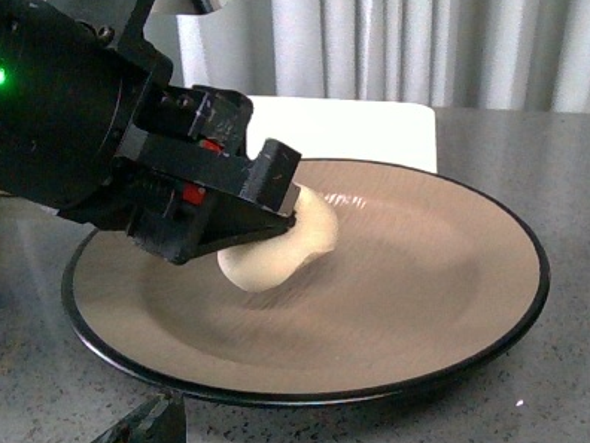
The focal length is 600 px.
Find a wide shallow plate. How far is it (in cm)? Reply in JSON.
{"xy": [431, 284], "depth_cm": 31.5}
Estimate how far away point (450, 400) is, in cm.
26.7
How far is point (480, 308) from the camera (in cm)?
26.1
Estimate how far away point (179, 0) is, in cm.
22.9
